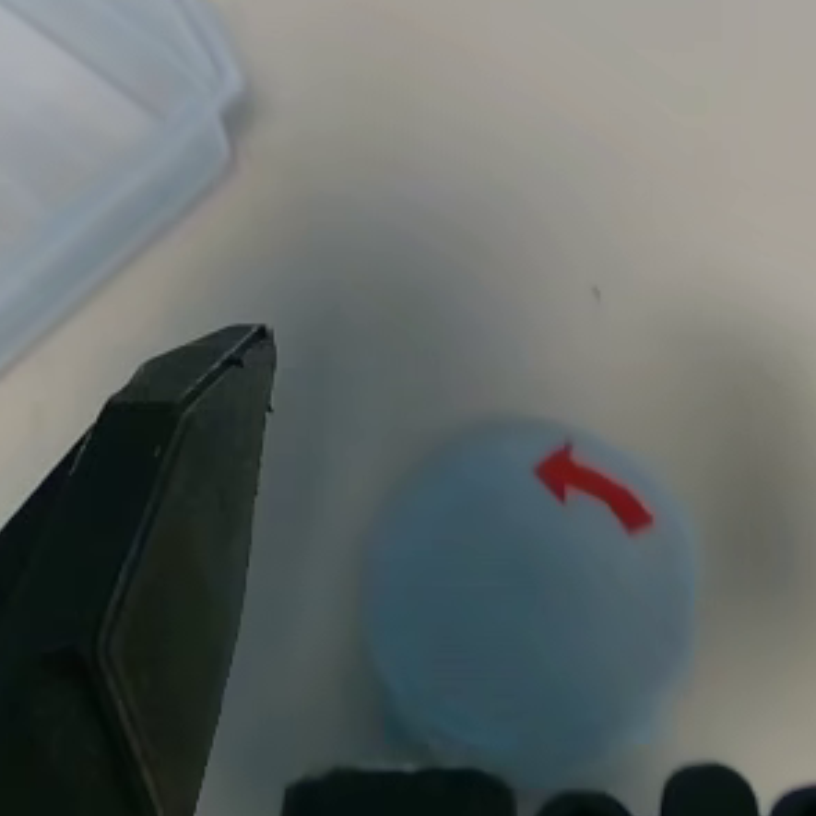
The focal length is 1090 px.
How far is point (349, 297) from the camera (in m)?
0.198
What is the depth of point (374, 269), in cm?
20.1
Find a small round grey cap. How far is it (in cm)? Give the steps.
Pixel: (532, 593)
Opposite edges: (370, 536), (685, 663)
Apparent size = sqrt((685 - 370)**2 + (663 - 536)**2) = 340 px
Physical size ~ 5.3 cm
Depth = focal length * physical size / apparent size = 1090 * 5.3 / 340 = 17.0 cm
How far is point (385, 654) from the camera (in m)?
0.164
